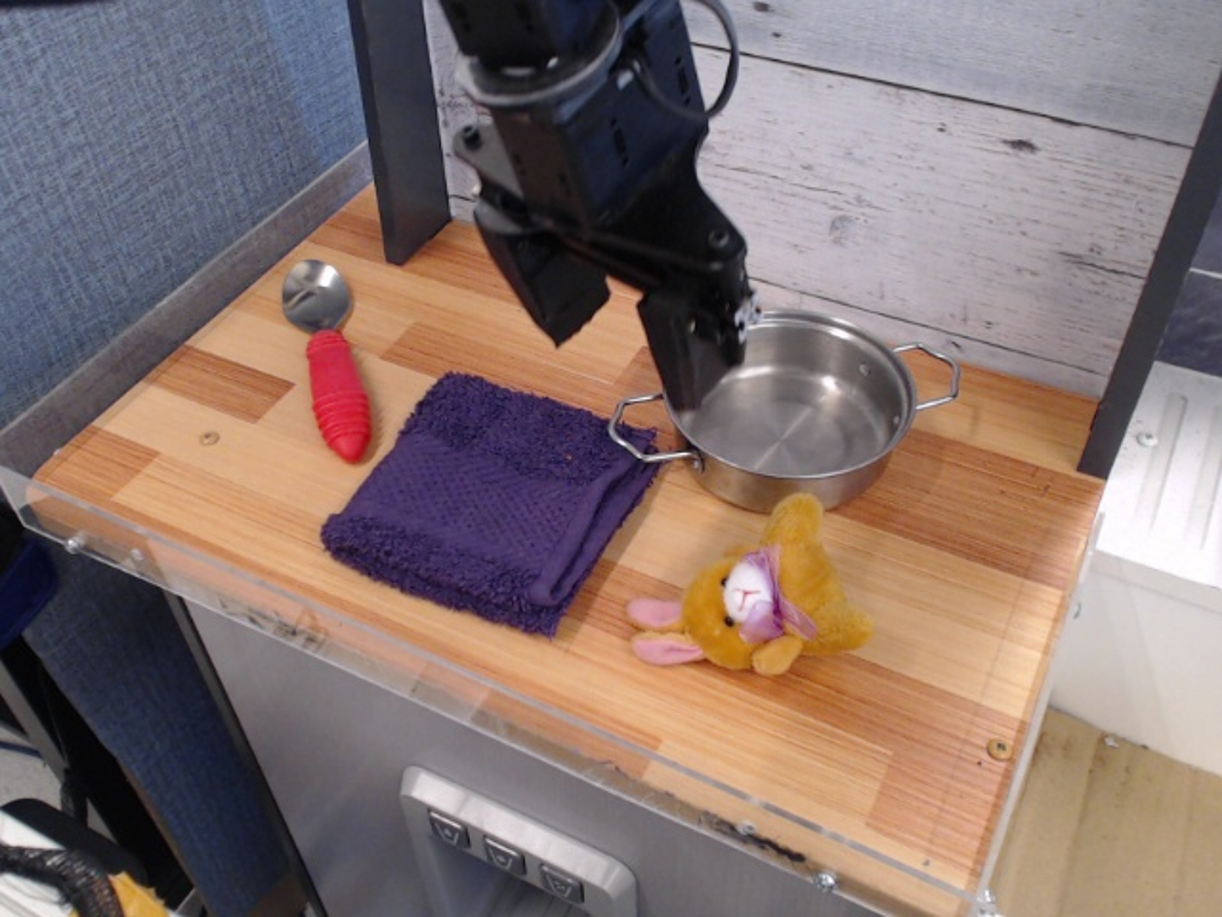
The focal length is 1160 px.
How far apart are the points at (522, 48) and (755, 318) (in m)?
0.088
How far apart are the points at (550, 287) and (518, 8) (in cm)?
11.2
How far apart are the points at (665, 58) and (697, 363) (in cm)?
7.7
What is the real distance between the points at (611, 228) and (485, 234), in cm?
5.6
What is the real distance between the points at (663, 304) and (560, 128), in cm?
5.1
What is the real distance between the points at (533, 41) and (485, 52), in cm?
1.4
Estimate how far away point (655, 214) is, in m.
0.291
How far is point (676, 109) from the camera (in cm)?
29.4
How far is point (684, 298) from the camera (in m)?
0.292
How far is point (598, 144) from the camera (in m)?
0.279
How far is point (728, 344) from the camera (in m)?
0.329
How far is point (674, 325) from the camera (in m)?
0.293
